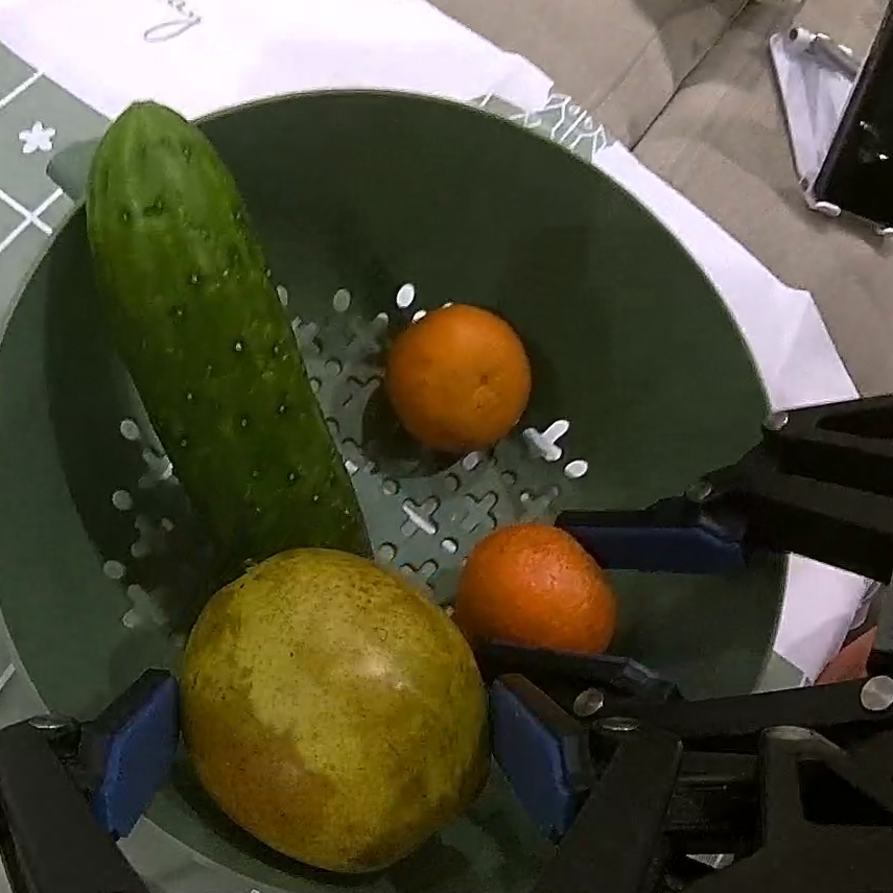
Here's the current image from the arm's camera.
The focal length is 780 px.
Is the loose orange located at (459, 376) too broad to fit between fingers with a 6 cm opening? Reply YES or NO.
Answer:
NO
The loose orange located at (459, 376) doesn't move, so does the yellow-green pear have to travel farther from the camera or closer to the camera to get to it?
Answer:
farther
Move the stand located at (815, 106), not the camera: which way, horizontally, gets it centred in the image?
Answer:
left
